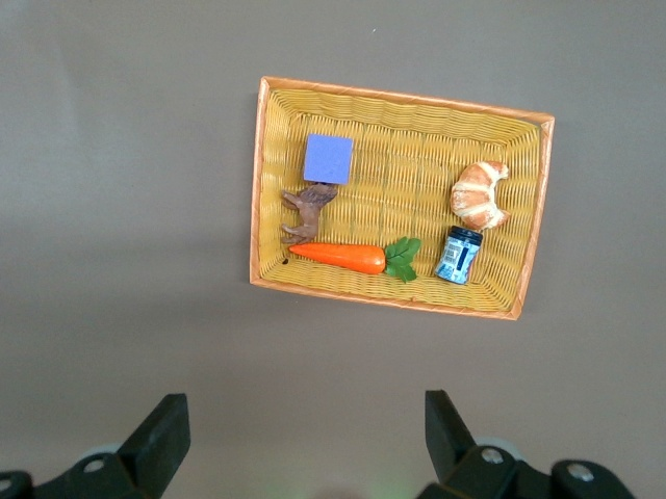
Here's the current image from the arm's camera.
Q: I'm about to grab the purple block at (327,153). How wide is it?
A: 5.9 cm
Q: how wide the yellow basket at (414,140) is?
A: 39.2 cm
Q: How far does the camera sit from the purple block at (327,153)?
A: 53.4 cm
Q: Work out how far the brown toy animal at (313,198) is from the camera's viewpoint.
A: 57.8 cm
